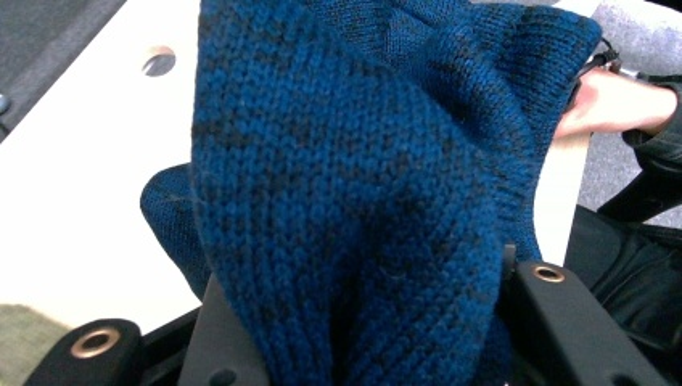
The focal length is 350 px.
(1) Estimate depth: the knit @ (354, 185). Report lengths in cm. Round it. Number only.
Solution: 6
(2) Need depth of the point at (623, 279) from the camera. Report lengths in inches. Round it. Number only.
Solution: 18
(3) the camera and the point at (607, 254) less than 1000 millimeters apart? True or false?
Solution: True
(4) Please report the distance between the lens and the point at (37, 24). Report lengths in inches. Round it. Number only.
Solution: 49
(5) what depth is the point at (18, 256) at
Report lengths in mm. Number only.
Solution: 342
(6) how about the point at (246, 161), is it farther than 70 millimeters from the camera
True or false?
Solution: False
